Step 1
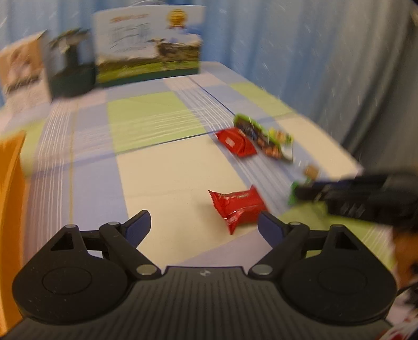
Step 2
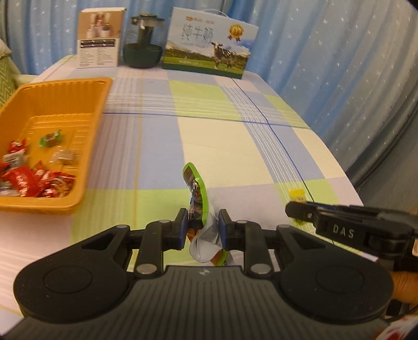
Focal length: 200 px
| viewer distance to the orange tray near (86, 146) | 19 cm. |
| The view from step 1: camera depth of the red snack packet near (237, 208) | 19 cm. |
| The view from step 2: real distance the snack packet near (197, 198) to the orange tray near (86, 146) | 14 cm. |
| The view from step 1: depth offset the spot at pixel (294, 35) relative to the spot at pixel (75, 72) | 26 cm. |
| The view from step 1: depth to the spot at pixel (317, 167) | 29 cm. |
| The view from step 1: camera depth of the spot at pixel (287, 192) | 24 cm. |
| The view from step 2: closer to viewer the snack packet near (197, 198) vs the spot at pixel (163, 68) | The snack packet near (197, 198). |
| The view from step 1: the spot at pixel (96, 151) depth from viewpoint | 26 cm. |
